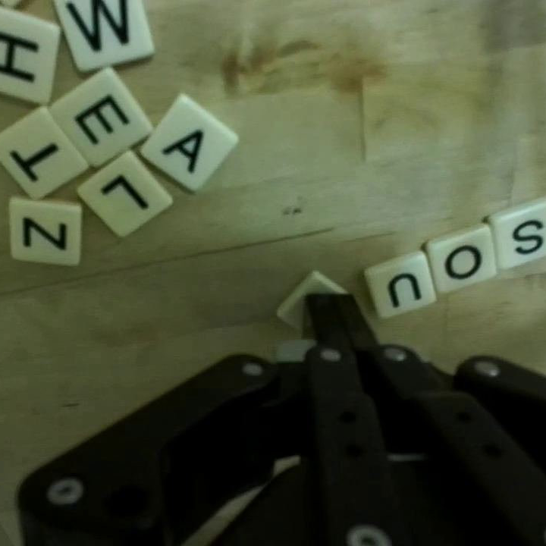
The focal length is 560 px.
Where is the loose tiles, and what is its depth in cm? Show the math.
Pixel: (117, 208)
Edges: (102, 168), (146, 221)
Size in the image = √((146 - 102)² + (221 - 168)²) = 69 px
Real size ≈ 1.8 cm
Depth = focal length · real size / size in the image = 560 · 1.8 / 69 = 14.6 cm
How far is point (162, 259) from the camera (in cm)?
16.4
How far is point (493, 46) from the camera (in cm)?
13.8
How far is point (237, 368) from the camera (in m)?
0.12
